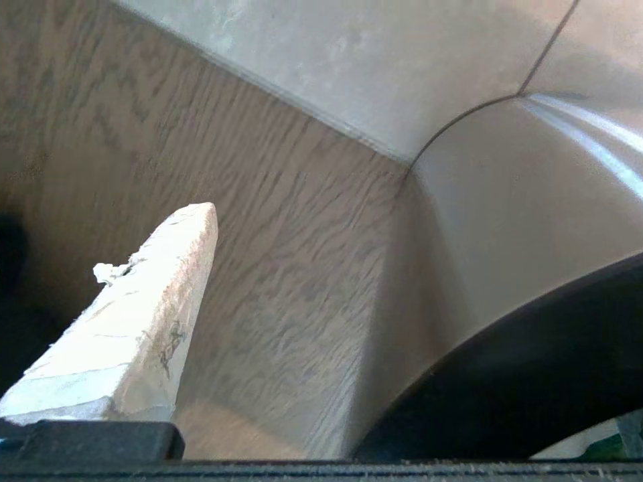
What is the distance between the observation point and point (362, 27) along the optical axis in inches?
14.43

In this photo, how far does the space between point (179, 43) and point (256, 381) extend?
1.210ft

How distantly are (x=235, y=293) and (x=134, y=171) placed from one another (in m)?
0.165

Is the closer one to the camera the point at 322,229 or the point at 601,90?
the point at 601,90

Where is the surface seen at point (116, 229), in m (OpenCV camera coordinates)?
(-0.226, -0.013, 0.489)

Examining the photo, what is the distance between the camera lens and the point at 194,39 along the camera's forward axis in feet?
1.320

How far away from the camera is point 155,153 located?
1.471ft

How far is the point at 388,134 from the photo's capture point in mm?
387

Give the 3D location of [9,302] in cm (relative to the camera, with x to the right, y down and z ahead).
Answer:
(-34.4, 6.9, 49.3)

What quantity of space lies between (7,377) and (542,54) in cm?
52.5

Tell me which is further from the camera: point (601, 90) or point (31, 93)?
point (31, 93)

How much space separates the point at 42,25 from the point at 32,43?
0.022 metres

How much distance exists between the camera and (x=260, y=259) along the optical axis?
0.457 m

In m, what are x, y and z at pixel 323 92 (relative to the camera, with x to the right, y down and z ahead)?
(0.003, -0.134, 0.389)

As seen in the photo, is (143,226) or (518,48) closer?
(518,48)

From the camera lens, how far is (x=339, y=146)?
0.401 m

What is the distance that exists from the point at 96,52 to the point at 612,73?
1.532ft

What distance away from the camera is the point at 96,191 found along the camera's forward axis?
0.479m

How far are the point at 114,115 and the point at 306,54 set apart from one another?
208mm

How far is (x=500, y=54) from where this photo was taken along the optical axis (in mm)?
348

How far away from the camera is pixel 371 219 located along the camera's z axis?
416 millimetres
